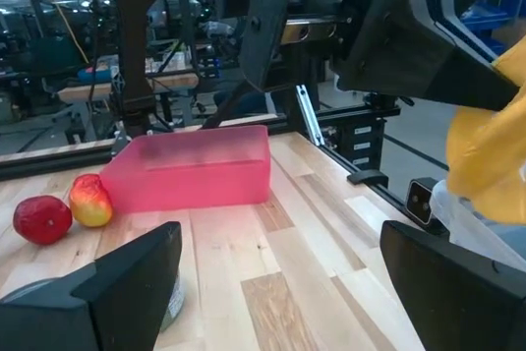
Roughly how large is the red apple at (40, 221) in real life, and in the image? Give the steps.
True size ~ 6.2 cm
Edge pixels: (31, 241), (53, 197)
Size in pixels = sqrt((53 - 31)**2 + (241 - 197)**2) = 49 px
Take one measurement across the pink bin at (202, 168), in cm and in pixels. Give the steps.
True size ~ 24.0 cm
Edge pixels: (100, 176), (270, 163)
Size in pixels = sqrt((270 - 100)**2 + (176 - 163)**2) = 170 px
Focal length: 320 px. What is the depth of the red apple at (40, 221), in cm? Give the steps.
Depth = focal length * true size / size in pixels = 320 * 6.2 / 49 = 40.5 cm
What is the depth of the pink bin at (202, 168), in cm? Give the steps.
Depth = focal length * true size / size in pixels = 320 * 24.0 / 170 = 45.2 cm
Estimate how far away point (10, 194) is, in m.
0.59
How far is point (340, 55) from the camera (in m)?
0.17
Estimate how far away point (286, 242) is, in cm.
38.9
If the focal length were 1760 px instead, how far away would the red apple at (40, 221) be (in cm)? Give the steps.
Depth = focal length * true size / size in pixels = 1760 * 6.2 / 49 = 222.7 cm
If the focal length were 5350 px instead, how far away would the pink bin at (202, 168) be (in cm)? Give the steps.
Depth = focal length * true size / size in pixels = 5350 * 24.0 / 170 = 755.3 cm
